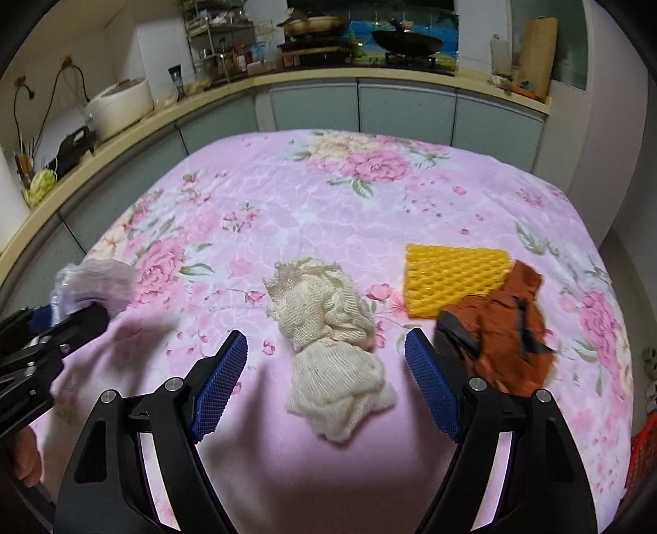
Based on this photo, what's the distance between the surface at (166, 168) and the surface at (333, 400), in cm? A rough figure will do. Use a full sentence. The Euclidean distance from the surface at (166, 168) to the surface at (333, 400) measures 75 cm.
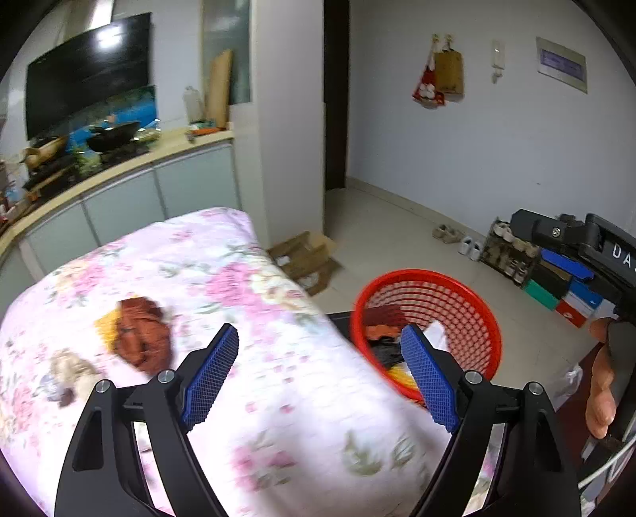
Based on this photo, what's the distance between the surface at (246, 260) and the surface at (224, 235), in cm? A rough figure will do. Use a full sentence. The Euclidean distance from the surface at (246, 260) to the surface at (224, 235) measures 10 cm.
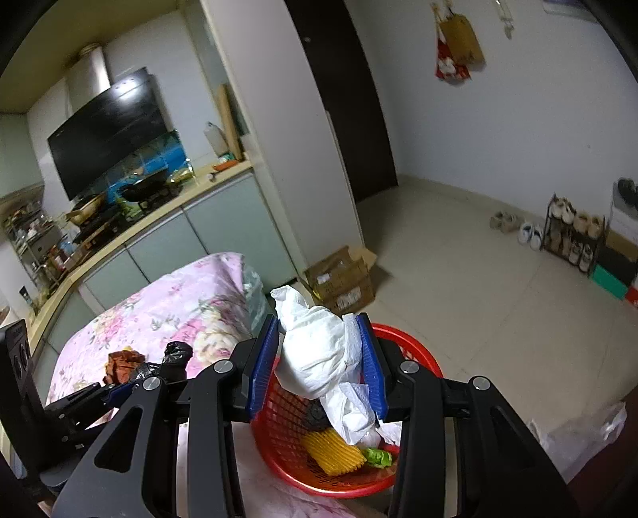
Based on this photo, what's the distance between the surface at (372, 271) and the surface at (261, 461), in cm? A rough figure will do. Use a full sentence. The Euclidean distance from the surface at (372, 271) to the surface at (261, 461) measures 126 cm.
